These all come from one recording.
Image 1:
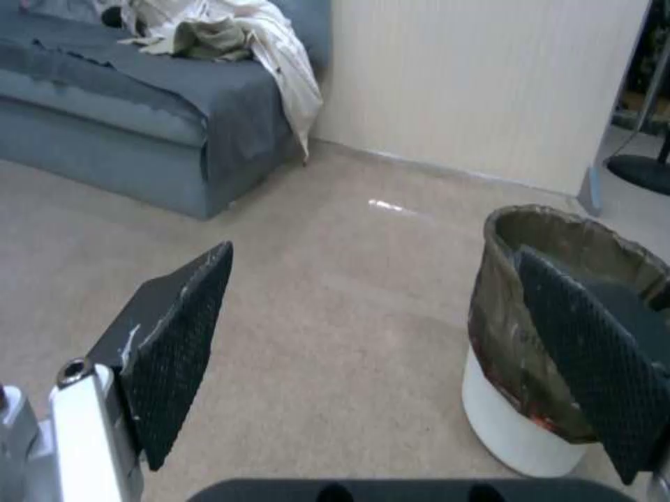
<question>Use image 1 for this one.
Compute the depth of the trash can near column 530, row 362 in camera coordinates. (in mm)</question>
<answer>The trash can near column 530, row 362 sits 452 mm from the camera.</answer>
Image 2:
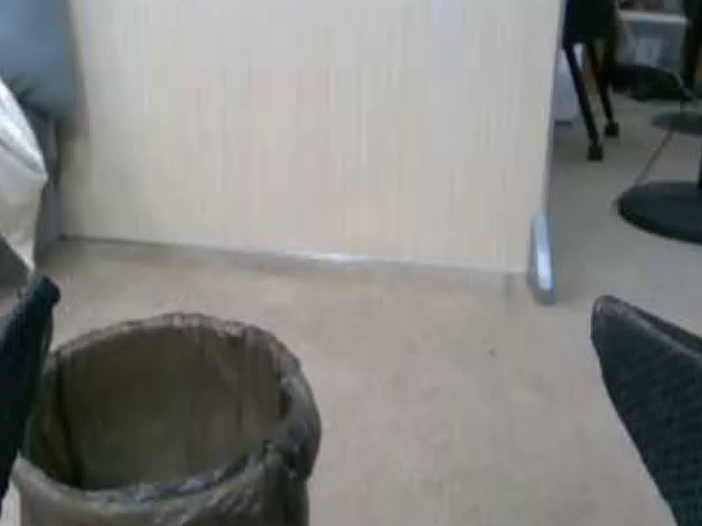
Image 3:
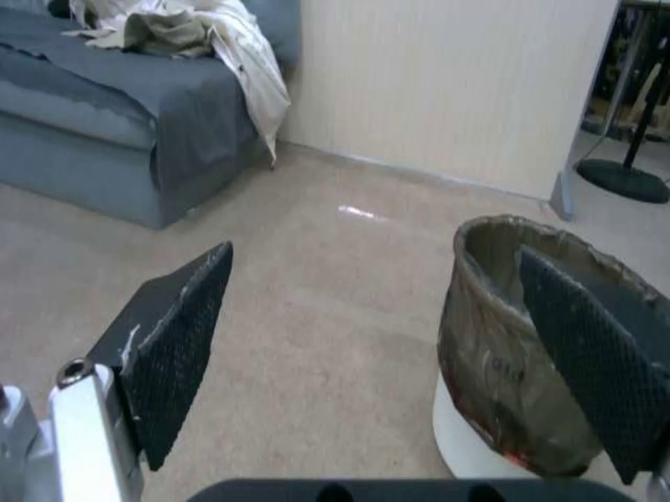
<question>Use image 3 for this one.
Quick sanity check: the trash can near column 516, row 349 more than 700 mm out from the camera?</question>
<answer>No</answer>
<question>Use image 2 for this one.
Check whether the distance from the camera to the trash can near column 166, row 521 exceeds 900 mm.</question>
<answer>No</answer>
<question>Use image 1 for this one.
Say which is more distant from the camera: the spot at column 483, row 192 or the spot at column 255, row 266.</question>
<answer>Measured from the camera, the farther of the spot at column 483, row 192 and the spot at column 255, row 266 is the spot at column 483, row 192.</answer>
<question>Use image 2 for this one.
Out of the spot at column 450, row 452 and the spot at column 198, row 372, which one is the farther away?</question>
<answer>Of the spot at column 450, row 452 and the spot at column 198, row 372, the more distant from the viewpoint is the spot at column 450, row 452.</answer>
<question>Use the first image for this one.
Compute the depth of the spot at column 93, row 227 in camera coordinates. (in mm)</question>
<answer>In camera coordinates, the spot at column 93, row 227 has a depth of 881 mm.</answer>
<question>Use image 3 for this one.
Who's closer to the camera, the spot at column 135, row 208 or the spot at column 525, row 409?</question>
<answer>Comparing how far the spot at column 135, row 208 and the spot at column 525, row 409 are from the camera, the nearer is the spot at column 525, row 409.</answer>
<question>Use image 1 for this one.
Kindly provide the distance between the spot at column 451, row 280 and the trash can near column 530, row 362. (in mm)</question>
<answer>The straight-line distance between the spot at column 451, row 280 and the trash can near column 530, row 362 is 455 mm.</answer>
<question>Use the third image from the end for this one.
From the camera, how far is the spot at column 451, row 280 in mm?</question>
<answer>The spot at column 451, row 280 appears at a camera distance of 901 mm.</answer>
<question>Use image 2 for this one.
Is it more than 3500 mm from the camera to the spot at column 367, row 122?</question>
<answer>No</answer>
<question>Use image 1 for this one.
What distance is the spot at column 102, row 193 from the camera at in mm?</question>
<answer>The camera is separated from the spot at column 102, row 193 by 1021 mm.</answer>
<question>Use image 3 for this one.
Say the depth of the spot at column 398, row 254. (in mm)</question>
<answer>The z-distance from the camera to the spot at column 398, row 254 is 972 mm.</answer>
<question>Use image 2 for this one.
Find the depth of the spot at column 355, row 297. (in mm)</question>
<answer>The distance between the lens and the spot at column 355, row 297 is 1389 mm.</answer>
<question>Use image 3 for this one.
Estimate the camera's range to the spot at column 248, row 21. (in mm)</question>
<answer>Along the camera's viewing axis, the spot at column 248, row 21 is 1172 mm out.</answer>
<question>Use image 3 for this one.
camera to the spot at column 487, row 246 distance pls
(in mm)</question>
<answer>The estimated depth of the spot at column 487, row 246 from the camera is 550 mm.</answer>
